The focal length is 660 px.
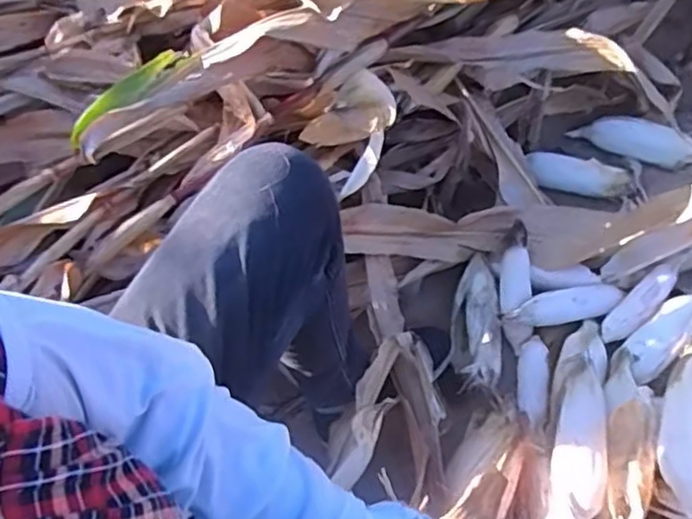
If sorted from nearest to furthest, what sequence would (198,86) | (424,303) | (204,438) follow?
(204,438) < (198,86) < (424,303)

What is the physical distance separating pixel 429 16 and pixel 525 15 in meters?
0.243

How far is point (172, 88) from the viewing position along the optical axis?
0.837m

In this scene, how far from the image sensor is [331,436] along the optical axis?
90.4 cm

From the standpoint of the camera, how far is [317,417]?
919mm

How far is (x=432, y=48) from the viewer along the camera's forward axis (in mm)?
1031

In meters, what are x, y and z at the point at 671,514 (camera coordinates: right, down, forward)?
(0.401, 0.314, 0.808)

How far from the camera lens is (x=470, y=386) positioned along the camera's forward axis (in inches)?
38.01

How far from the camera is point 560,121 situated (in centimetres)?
124.0

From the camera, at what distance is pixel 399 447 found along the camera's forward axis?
0.986 metres

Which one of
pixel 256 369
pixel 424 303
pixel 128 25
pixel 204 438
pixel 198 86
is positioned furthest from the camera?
pixel 424 303

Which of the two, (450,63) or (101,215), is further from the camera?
(450,63)

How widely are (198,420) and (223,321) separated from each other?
141 millimetres

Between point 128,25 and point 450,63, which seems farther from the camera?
point 450,63

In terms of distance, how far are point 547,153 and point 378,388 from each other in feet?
1.899

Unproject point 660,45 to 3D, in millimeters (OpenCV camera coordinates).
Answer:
(618, -422, 1289)

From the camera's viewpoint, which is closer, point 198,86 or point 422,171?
point 198,86

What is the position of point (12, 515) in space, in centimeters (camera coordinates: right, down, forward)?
(-13.3, 10.3, 26.2)

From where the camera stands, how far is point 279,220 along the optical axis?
1.940 ft

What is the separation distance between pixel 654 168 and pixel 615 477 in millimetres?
611

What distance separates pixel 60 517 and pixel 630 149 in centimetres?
117.1

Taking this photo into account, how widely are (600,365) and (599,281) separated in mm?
157

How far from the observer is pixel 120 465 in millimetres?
334
